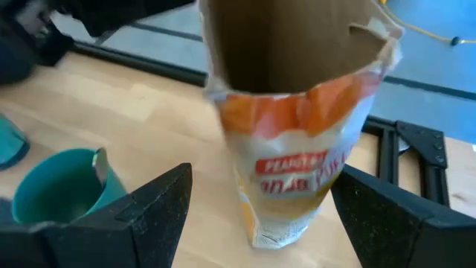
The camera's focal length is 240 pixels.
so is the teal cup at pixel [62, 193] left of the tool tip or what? yes
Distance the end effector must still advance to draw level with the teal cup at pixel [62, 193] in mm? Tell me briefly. Approximately 114mm.
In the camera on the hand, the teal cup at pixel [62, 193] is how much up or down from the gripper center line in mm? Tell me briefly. Around 90mm down, I think.
